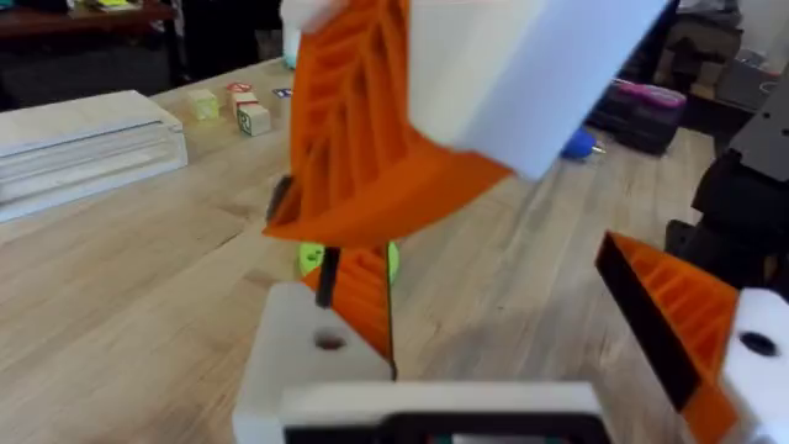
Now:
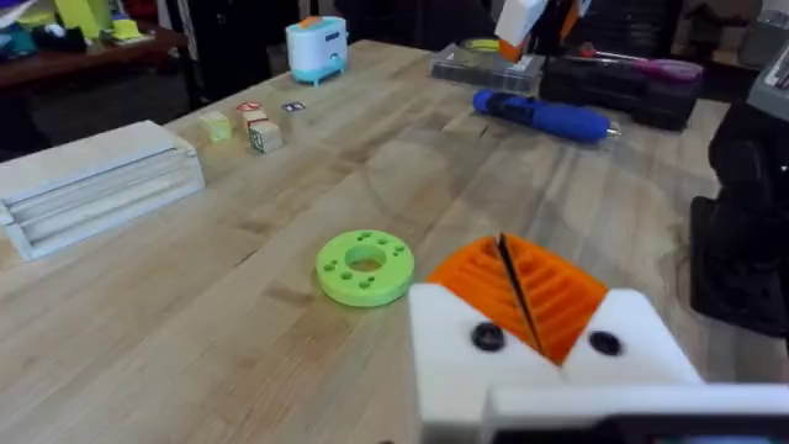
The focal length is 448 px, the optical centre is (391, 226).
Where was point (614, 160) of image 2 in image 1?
[596, 178]
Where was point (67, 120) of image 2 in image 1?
[37, 83]
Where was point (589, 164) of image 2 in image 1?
[573, 179]
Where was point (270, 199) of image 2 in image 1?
[255, 183]
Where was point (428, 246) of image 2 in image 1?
[412, 245]
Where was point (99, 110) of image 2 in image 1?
[73, 77]
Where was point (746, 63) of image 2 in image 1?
[722, 98]
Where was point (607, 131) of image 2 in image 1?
[592, 149]
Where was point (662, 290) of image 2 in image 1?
hidden
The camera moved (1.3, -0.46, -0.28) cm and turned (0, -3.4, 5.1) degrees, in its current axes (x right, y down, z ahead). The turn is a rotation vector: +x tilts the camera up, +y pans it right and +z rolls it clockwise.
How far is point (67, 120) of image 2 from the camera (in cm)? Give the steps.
Match in image 1: (37, 83)
Lens distortion: small
With the camera's turn undone = (37, 83) rotated by (0, 3.4, -5.1) degrees = (68, 119)
Disparity in x = 68 - 67 = 1 px, too small to triangulate
Estimated depth ≈ 273.5 cm
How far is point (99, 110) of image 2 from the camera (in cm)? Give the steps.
Match in image 1: (73, 77)
Lens distortion: small
With the camera's turn undone = (73, 77) rotated by (0, 3.4, -5.1) degrees = (100, 109)
Disparity in x = 100 - 99 = 1 px, too small to triangulate
Estimated depth ≈ 286.5 cm
